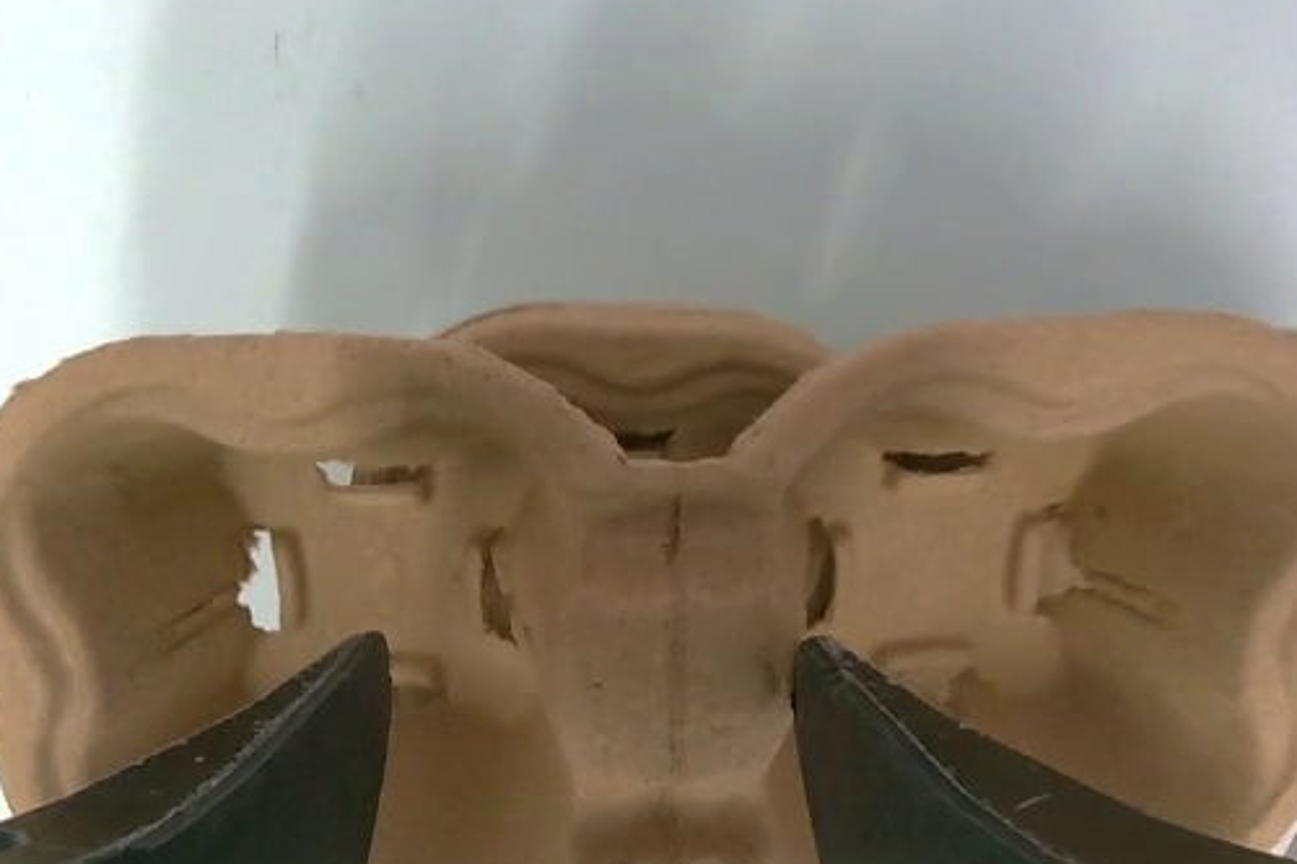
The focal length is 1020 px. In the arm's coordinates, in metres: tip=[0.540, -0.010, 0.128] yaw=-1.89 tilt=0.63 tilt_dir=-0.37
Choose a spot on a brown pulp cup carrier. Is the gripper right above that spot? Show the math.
Brown pulp cup carrier: pixel (1119, 538)
Spot straight below the gripper: (589, 648)
Gap right in the image ~ 0.094 m
Gap up in the image ~ 0.007 m
Image right, in the arm's axes = (cos(yaw), sin(yaw)) = (cos(-1.89), sin(-1.89)) = (-0.314, -0.949)
Image up, in the arm's axes = (-sin(yaw), cos(yaw)) = (0.949, -0.314)
Move = gap right * image right + gap up * image up = 0.094 * (-0.314, -0.949) + 0.007 * (0.949, -0.314) = (-0.023, -0.091) m
New position = tip + move = (0.540, -0.010) + (-0.023, -0.091) = (0.517, -0.101) m
Distance to move = sqrt((-0.023)**2 + (-0.091)**2) = 0.094 m
Lined up (within 0.02 m)? 0.094 >= 0.02, so no
